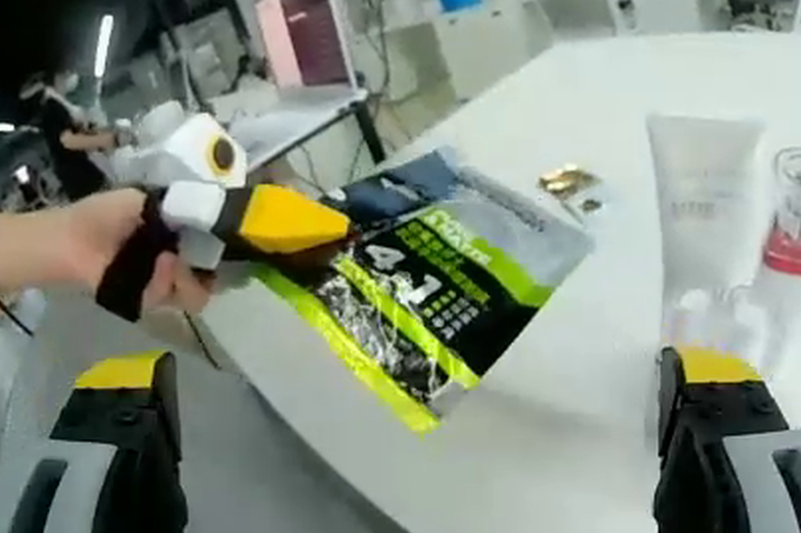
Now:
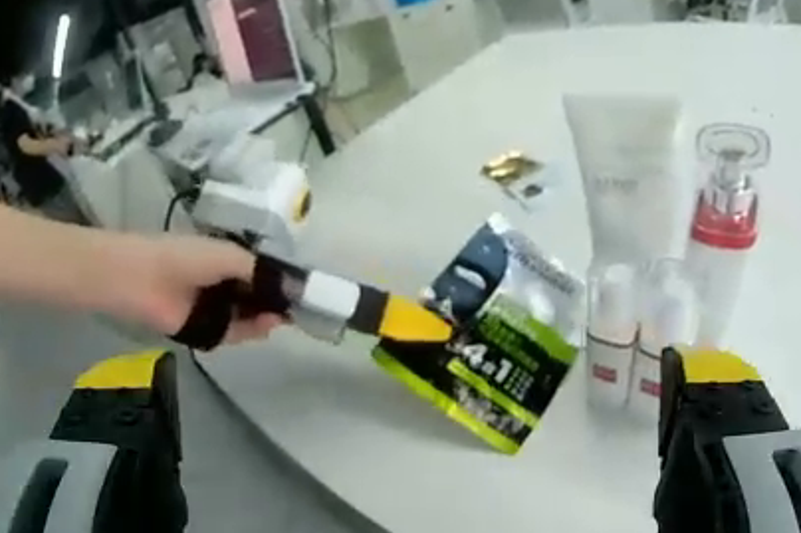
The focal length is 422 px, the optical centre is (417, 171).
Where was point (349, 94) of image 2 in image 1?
[399, 98]
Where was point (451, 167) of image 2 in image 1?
[506, 179]
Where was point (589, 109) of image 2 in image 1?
[671, 131]
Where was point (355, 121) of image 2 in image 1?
[407, 128]
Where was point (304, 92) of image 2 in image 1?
[356, 98]
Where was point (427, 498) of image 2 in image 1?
[481, 519]
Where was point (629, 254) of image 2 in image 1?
[704, 280]
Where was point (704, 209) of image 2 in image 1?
[777, 234]
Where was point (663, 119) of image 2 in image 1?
[743, 143]
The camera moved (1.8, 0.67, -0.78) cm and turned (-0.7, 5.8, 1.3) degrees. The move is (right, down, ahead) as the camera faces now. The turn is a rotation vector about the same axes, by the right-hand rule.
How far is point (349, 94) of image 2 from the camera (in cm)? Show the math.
Same point in image 1: (399, 98)
Lens distortion: small
Without the rotation = (399, 98) rotated by (0.7, -5.8, -1.3) degrees = (354, 93)
Disparity in x = 354 - 349 = 5 px, too small to triangulate
Estimated depth ≈ 381.6 cm
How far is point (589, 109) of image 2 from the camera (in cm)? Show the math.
Same point in image 1: (671, 131)
Lens distortion: too large to triangulate
Estimated depth ≈ 19.2 cm
